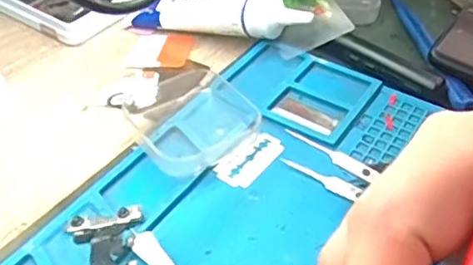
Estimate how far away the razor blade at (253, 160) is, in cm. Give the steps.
Endpoints: (225, 183), (273, 136)
Real span: about 3.7 cm
Span in pixels = sqrt((273 - 225)^2 + (183 - 136)^2) = 67 px
Focal length: about 590 px
Distance = focal length * real span / span in pixels = 590 * 3.7 / 67 = 32.6 cm
